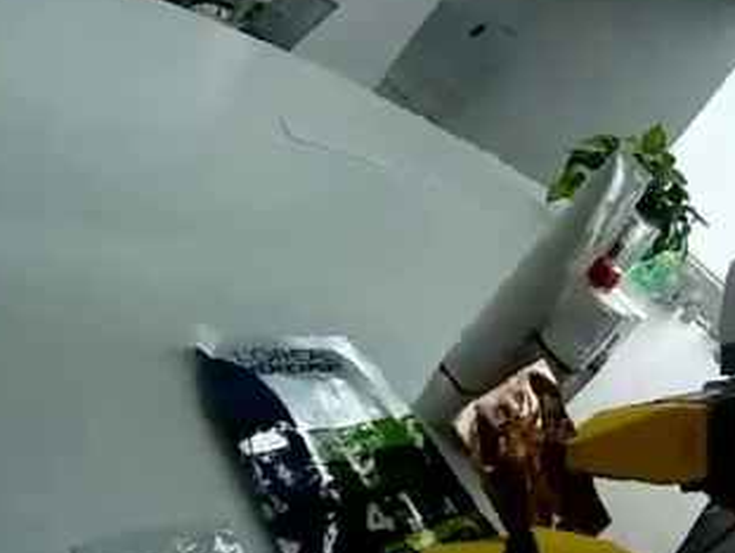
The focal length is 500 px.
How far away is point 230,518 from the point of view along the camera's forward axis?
0.172m

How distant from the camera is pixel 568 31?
9.508 feet

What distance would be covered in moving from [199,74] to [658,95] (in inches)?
109.70

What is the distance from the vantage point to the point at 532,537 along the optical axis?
0.309ft

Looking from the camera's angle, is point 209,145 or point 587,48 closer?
point 209,145

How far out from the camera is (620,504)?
303mm

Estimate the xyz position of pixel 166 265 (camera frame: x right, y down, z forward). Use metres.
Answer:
(-0.119, -0.007, 0.276)

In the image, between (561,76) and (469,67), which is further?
(469,67)

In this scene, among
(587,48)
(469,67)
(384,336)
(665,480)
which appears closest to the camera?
(665,480)

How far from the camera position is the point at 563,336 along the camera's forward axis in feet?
0.793

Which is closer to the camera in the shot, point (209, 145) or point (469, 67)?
point (209, 145)

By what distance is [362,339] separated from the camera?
0.324 metres

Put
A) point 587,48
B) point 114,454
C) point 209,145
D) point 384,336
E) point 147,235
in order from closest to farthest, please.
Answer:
point 114,454 → point 147,235 → point 384,336 → point 209,145 → point 587,48

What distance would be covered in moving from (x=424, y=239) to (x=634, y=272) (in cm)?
107.7

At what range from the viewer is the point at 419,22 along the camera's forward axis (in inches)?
118.33

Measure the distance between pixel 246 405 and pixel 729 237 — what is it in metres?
2.739

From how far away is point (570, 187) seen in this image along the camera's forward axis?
1.284 metres

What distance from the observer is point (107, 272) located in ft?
0.798

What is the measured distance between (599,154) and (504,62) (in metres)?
2.374

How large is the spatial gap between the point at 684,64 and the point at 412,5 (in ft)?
5.752

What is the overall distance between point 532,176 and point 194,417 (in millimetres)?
3045

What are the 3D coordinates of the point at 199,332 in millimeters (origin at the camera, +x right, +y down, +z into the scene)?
(-89, 27, 249)

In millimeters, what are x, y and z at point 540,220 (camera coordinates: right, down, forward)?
(400, -134, 1117)
